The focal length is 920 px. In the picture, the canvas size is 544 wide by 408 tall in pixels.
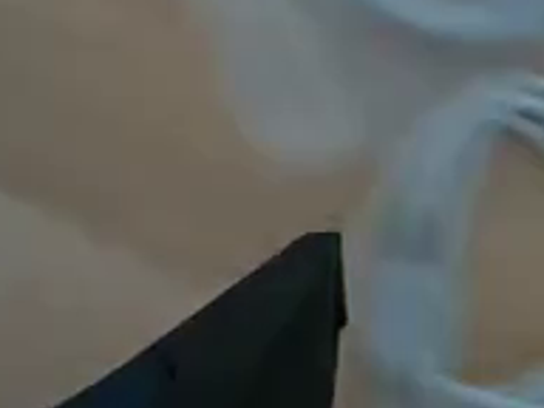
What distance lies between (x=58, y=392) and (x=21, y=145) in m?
0.05

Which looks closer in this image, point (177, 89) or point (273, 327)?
point (273, 327)

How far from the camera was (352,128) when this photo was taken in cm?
19.8

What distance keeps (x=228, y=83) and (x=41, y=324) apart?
0.06m

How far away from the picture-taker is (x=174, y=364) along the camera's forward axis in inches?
2.95

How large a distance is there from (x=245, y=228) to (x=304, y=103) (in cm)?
3.0

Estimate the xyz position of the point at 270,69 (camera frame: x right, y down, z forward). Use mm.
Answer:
(0, -29, 196)

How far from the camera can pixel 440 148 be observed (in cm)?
20.2

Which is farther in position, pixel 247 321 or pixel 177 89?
pixel 177 89

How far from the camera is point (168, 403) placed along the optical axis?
68mm

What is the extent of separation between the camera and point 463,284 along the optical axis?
0.20 metres

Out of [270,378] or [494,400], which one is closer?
[270,378]

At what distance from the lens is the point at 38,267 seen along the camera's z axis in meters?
0.18

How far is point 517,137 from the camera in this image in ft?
0.68

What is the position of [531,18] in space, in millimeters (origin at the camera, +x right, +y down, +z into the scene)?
(63, -45, 213)

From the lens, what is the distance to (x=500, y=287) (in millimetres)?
200

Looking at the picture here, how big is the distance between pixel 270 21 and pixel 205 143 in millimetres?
31
